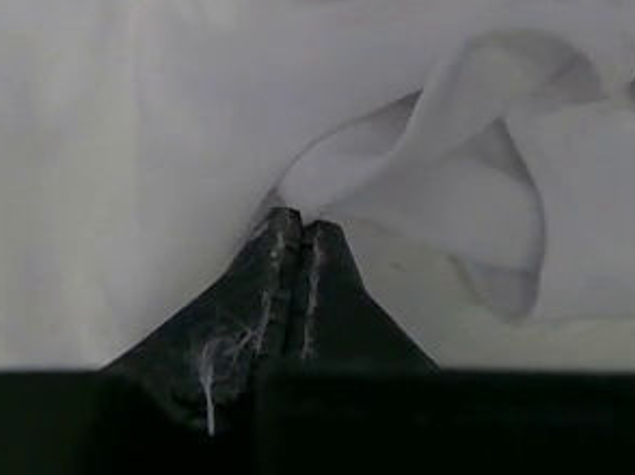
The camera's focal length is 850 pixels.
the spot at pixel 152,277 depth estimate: 202mm.
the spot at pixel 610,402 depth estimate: 34mm.
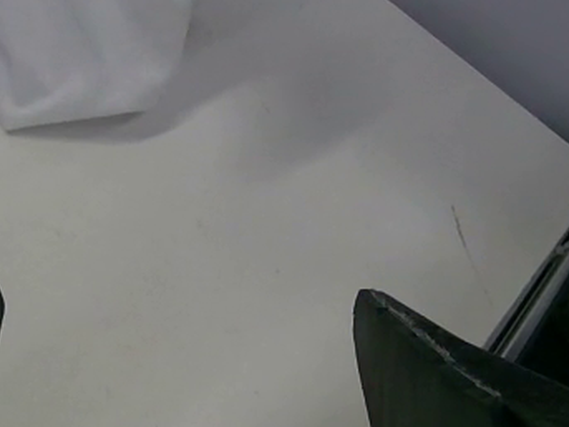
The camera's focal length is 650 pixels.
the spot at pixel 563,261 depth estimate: 573mm.
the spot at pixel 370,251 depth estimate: 500mm.
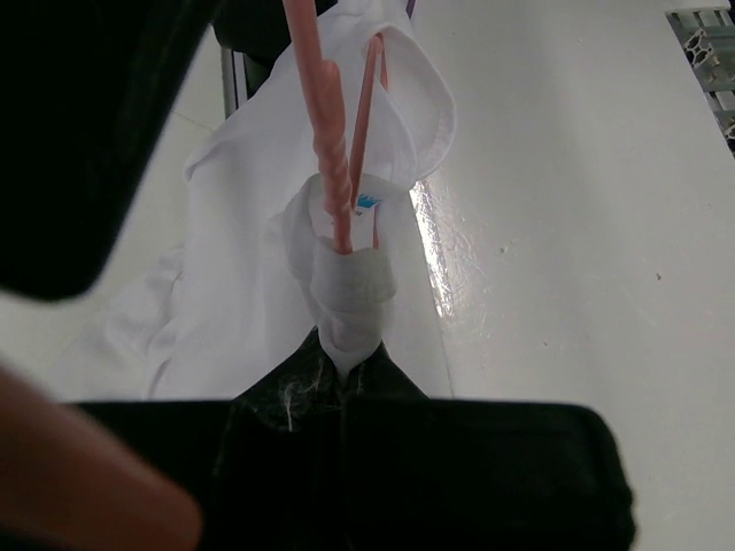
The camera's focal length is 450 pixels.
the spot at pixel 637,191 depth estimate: 450mm.
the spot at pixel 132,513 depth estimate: 30mm.
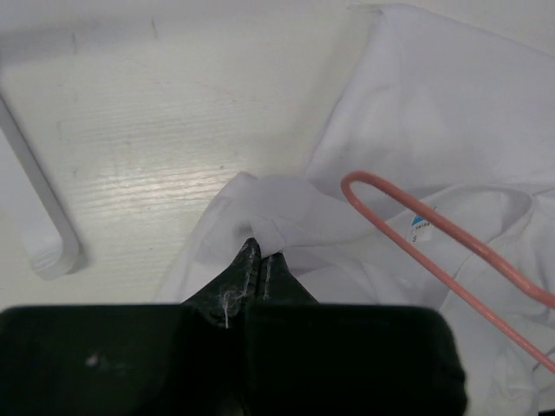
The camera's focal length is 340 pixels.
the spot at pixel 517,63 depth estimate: 297mm.
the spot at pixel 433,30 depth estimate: 289mm.
